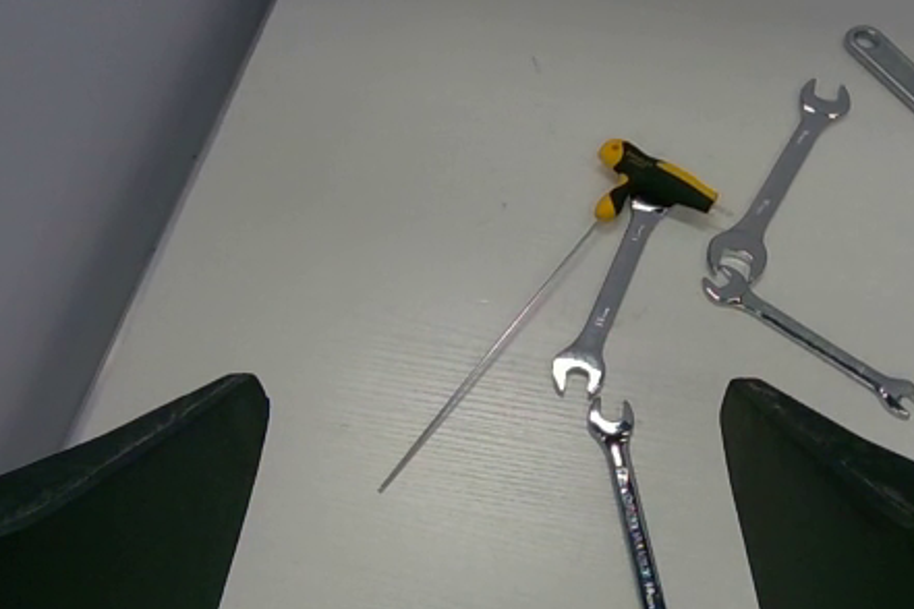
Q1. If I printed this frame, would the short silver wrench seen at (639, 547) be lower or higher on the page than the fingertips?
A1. lower

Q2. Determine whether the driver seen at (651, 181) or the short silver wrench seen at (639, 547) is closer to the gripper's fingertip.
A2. the short silver wrench

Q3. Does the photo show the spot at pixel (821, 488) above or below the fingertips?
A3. below

